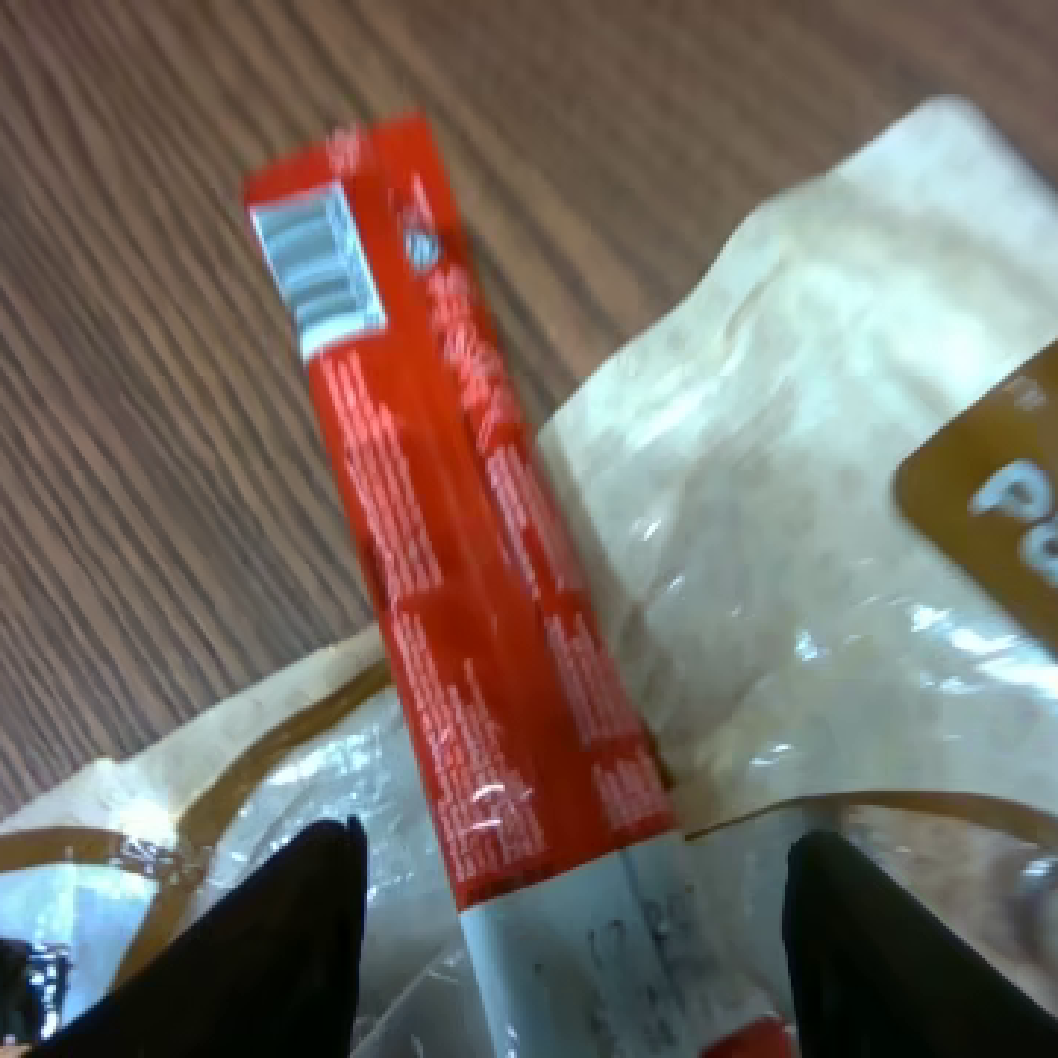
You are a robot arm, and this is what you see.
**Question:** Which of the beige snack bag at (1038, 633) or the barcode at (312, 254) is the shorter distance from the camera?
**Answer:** the beige snack bag

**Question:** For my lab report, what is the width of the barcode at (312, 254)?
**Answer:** 1.4 cm

